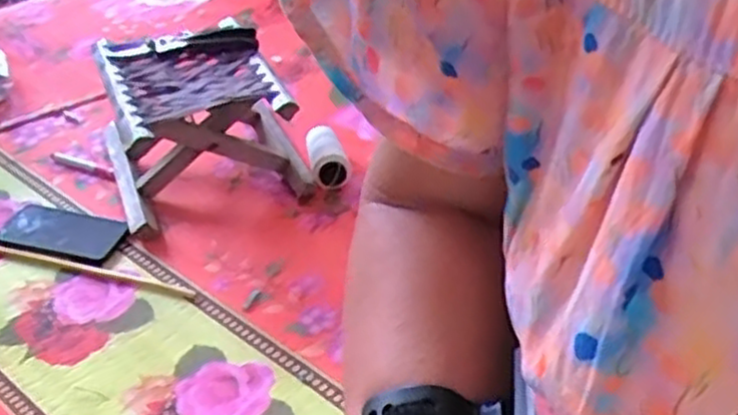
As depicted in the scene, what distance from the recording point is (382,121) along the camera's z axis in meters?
0.293

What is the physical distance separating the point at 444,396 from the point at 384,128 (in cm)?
10.2

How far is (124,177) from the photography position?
3.423 feet

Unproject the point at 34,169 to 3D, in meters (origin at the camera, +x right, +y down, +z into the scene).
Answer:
(-0.484, -0.054, 1.118)

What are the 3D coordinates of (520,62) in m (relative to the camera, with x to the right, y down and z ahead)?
(0.047, -0.045, 0.238)

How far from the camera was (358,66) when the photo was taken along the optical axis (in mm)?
283

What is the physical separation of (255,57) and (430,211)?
76.8cm

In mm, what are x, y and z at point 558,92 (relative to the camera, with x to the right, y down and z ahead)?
(58, -35, 236)

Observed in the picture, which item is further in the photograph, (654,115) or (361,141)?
(361,141)

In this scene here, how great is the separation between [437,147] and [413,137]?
0.010 m

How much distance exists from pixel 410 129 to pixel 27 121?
105.7cm

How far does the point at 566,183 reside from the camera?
0.233m

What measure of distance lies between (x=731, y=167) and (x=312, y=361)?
71.0cm

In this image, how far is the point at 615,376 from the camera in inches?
8.38

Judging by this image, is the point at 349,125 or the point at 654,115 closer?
the point at 654,115

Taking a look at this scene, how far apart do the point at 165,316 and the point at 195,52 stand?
36.5 cm

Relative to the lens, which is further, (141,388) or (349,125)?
(349,125)

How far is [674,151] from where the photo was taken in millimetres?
187

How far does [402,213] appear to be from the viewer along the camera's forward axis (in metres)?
0.338

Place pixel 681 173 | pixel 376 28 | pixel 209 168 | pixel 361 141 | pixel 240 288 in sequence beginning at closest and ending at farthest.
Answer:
pixel 681 173
pixel 376 28
pixel 240 288
pixel 209 168
pixel 361 141

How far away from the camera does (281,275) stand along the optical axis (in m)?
0.953

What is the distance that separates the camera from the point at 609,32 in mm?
203

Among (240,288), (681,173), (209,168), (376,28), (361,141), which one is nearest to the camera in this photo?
(681,173)
